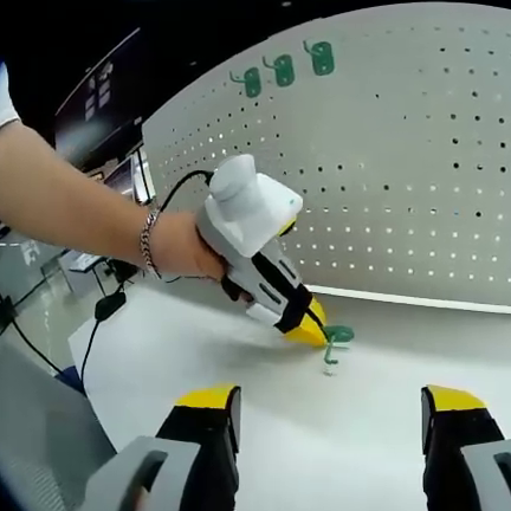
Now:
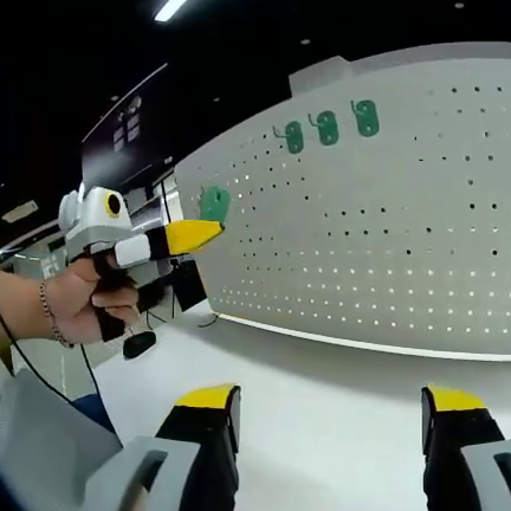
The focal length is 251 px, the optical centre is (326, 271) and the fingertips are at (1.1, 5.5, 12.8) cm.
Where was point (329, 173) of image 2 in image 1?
[288, 115]
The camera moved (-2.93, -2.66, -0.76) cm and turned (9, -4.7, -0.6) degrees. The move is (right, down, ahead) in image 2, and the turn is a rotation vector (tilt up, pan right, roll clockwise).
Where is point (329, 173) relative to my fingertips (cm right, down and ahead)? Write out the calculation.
Same point in image 1: (288, 115)
Lens distortion: too large to triangulate
Depth ≈ 29.5 cm
Right of the camera ≈ 0.4 cm
Down from the camera ≈ -12.3 cm
Offset = (right, down, depth) - fingertips = (0.4, -12.3, 29.5) - (1.1, 5.5, 12.8) = (-0.7, -17.8, 16.7) cm
Is that point where the fingertips would close? no
